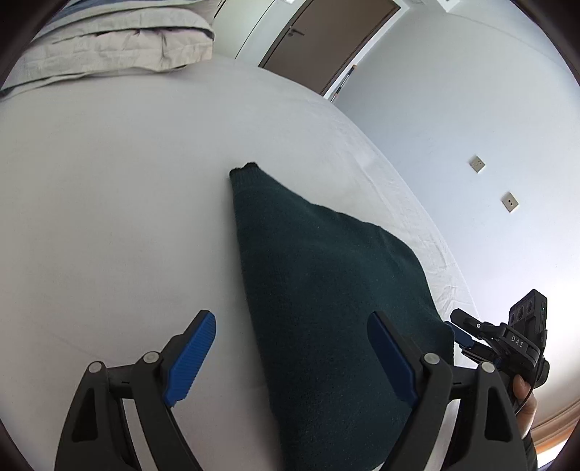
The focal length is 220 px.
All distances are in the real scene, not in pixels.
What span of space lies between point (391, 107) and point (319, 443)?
2.228m

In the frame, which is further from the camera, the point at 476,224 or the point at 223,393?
the point at 476,224

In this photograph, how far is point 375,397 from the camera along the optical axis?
137 mm

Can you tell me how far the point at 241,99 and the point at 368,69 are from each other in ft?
7.769

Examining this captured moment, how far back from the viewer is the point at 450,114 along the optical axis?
43.63 inches

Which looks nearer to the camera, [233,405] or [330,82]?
[233,405]

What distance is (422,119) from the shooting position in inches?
51.91

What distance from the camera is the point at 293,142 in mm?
394

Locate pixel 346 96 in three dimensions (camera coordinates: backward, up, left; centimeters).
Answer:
(-208.4, 179.3, -63.7)

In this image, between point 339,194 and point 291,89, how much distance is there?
0.691 m

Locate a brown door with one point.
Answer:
(326, 44)

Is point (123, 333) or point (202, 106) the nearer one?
point (123, 333)

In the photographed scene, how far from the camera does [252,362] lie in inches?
5.82

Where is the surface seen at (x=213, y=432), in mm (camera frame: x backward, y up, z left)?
(-101, -113, 48)

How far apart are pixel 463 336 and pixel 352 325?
9.08 inches

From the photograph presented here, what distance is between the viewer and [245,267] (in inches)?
7.01

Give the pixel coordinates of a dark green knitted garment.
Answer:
(326,297)

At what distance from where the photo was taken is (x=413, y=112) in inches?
54.47

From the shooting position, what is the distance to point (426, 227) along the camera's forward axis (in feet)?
1.797
